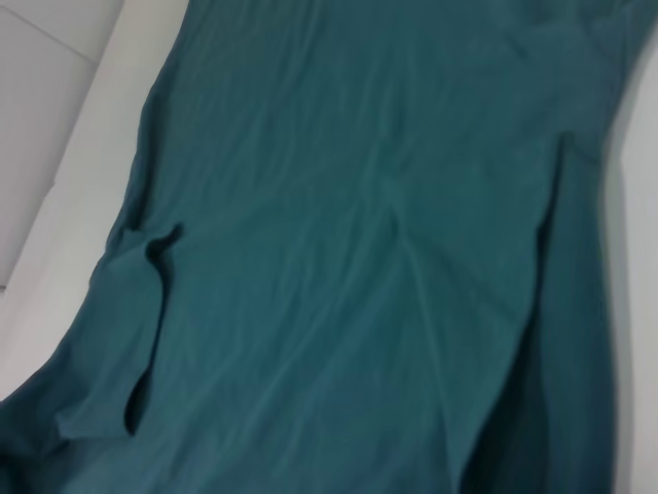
- What depth would a depth sensor at the camera report for point (133,459)? Reply in plain English.
- About 15.8 in from the camera.
- Relative to the camera, is point (282,288) nearer than point (183,171)? Return a boolean.
- True
- Which of point (495,214) or point (143,86) is the shorter distance from the camera? Reply in plain English.
- point (495,214)
- What distance separates point (129,110) from the camera? Reply in plain English.
- Estimated at 30.2 in.
